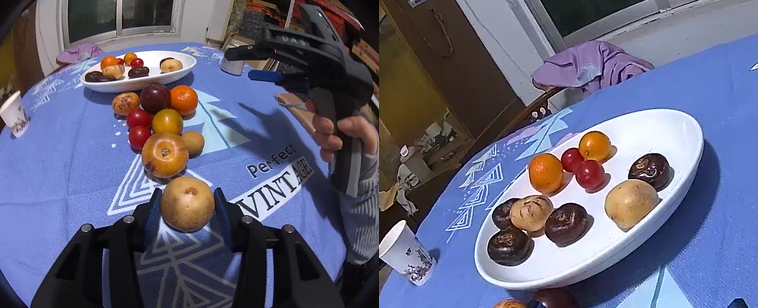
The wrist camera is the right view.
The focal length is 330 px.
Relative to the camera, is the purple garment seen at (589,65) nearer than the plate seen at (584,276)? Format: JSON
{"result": false}
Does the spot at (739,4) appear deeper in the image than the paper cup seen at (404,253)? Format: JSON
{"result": true}
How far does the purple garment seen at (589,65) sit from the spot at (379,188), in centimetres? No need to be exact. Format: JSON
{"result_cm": 156}
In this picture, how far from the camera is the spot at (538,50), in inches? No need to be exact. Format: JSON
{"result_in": 59}
